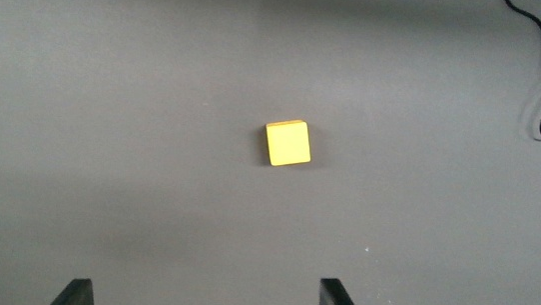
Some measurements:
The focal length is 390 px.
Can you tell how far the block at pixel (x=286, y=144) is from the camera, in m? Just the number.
0.492
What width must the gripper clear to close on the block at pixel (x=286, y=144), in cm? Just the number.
5.3
